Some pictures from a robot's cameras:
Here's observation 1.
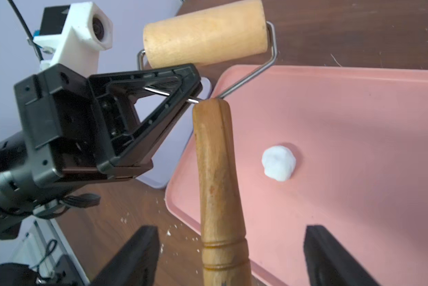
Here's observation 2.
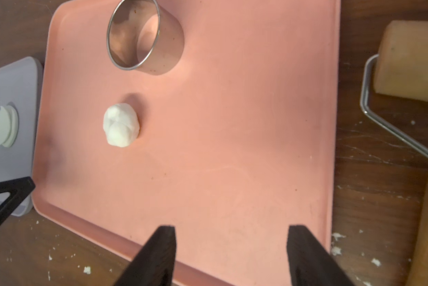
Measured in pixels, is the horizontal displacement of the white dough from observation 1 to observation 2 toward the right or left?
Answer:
left
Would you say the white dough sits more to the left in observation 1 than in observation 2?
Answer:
no
